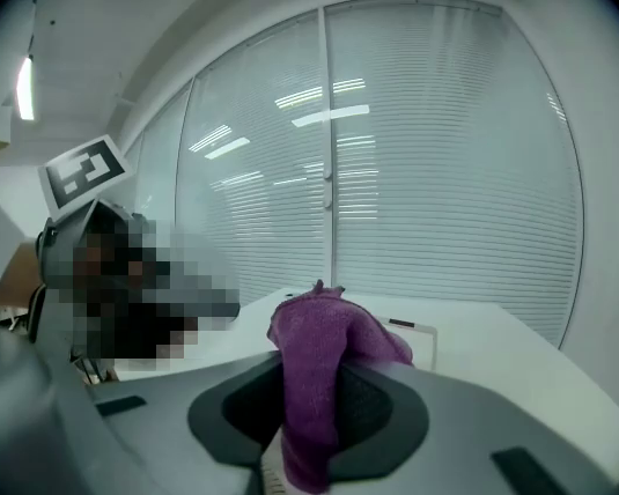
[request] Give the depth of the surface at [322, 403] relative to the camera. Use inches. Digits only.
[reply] 2.9
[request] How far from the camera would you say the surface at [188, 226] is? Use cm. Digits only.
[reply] 98.6
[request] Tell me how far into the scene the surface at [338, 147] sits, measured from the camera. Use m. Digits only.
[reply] 0.618
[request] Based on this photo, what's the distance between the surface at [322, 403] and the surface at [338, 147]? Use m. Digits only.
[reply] 0.724
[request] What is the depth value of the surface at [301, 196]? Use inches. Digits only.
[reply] 27.0
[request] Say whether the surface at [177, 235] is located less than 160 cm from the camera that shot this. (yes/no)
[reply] Yes.
